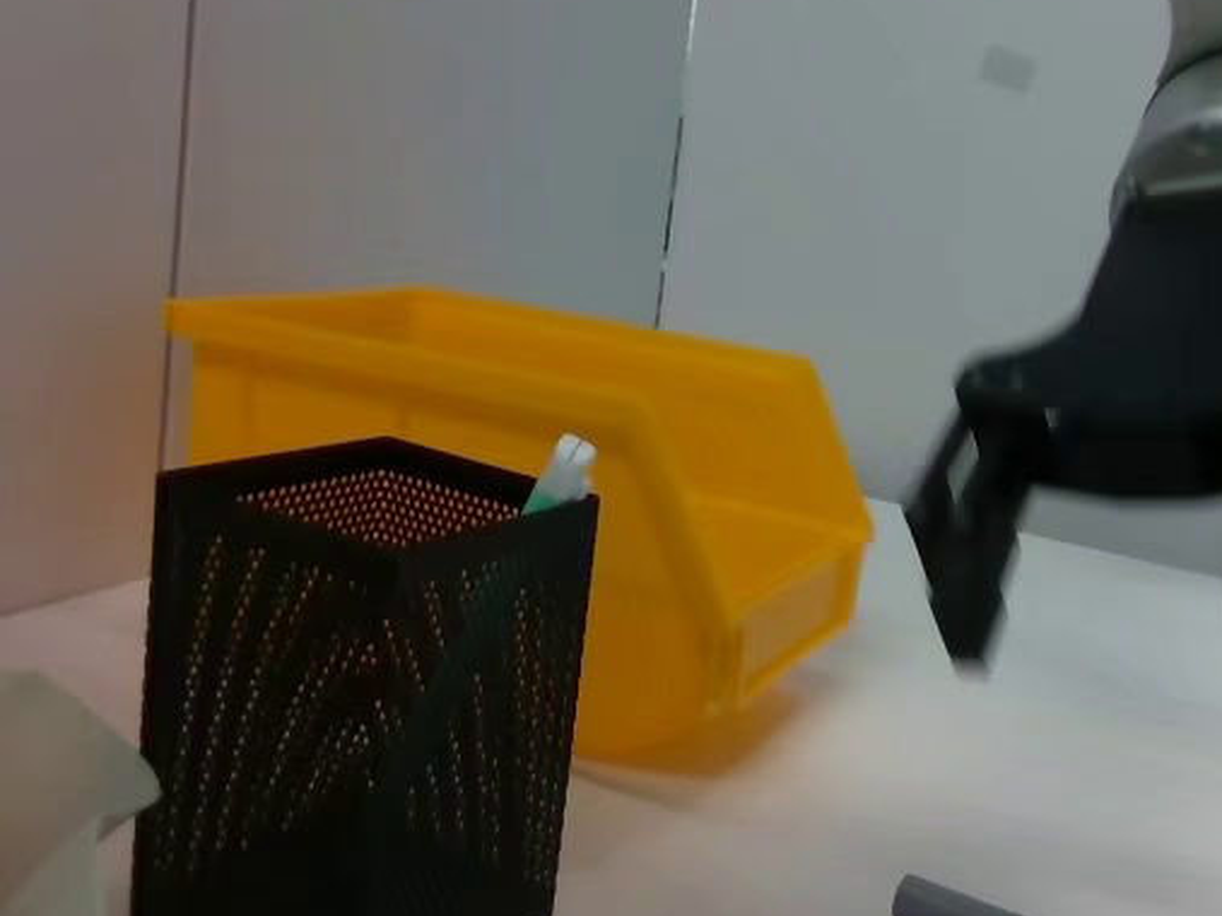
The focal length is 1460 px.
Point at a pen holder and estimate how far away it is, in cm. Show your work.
Position in the image: (367, 639)
Opposite edges: (145, 675), (576, 703)
Span in the image = √((576 − 145)² + (703 − 675)²) = 432 px
Physical span ≈ 9.8 cm
Depth = focal length × physical span ÷ span in the image = 1460 × 9.8 ÷ 432 = 33.1 cm
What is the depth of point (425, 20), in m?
0.681
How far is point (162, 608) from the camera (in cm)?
32.9
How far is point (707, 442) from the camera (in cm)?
56.9
